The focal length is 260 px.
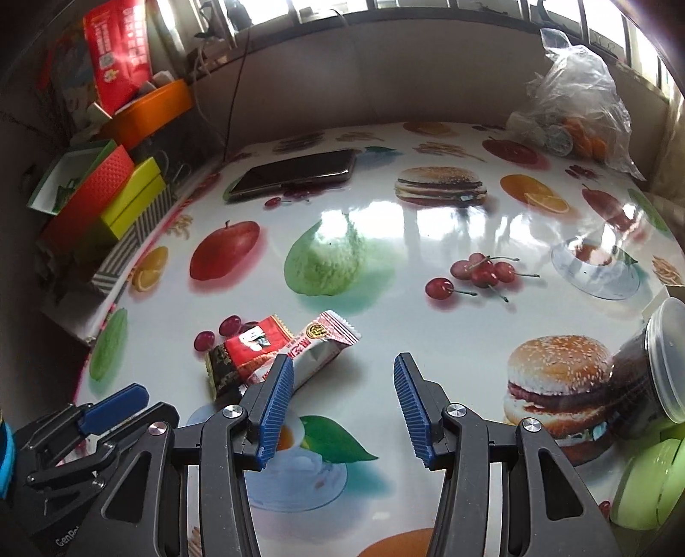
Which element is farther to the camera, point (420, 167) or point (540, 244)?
point (420, 167)

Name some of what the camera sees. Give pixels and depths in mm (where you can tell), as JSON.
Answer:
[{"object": "clear plastic bag", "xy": [574, 99]}, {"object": "phone", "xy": [296, 174], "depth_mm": 289}, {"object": "dark jar", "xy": [647, 369]}, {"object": "table", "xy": [428, 343], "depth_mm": 144}]

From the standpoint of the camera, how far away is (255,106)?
1.309ft

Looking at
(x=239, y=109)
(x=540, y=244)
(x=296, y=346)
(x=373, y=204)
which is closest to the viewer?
(x=296, y=346)

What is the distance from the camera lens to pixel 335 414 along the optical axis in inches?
5.17

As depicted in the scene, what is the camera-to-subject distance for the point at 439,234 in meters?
0.19

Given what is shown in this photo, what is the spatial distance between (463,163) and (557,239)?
144mm

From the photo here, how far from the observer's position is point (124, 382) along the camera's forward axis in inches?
6.66

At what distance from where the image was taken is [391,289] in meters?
0.17

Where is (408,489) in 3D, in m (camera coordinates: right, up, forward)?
(0.032, -0.096, 0.098)

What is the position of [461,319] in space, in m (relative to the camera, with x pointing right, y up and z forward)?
(0.073, -0.017, 0.148)

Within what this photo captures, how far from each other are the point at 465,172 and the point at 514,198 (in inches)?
2.51

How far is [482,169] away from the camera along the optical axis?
242 millimetres

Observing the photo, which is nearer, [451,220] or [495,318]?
[495,318]

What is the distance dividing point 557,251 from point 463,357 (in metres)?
0.13

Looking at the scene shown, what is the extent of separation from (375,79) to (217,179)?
322mm

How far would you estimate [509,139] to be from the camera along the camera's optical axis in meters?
0.29

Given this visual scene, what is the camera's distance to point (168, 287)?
0.23 m
